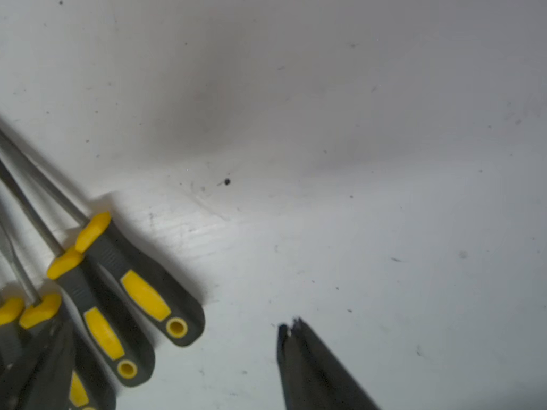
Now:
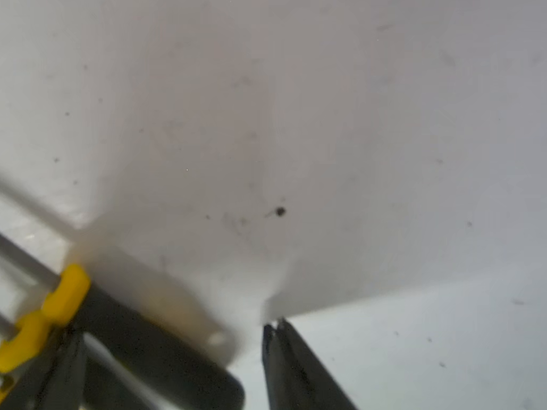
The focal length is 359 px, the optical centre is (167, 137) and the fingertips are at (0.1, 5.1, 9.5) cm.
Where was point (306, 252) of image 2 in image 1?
[246, 213]
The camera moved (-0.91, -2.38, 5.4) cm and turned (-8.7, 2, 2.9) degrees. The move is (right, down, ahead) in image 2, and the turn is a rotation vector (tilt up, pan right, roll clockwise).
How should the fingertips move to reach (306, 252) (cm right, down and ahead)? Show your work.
In image 1: (246, 213)
Lens distortion: small
With the camera's turn undone = (246, 213) rotated by (8.7, -2, -2.9) degrees = (234, 153)
Shift in y = 153 − 252 = -99 px
Pixels from centre = 153 − 137 = 16 px
Depth = (focal length × move down − pixels from centre × move ahead) / shift = (359 × (-2.38) − 16 × 5.4) / (-99) = (-854.42 − 86.4) / (-99) = -940.82 / (-99) = 9.5 cm
Right of the camera ≈ 3.7 cm
Down from the camera ≈ 2.8 cm
Offset = (right, down, depth) − fingertips = (3.7, 2.8, 9.5) − (0.1, 5.1, 9.5) = (3.6, -2.3, 0.0) cm
Would closing now pinch that exact spot? no
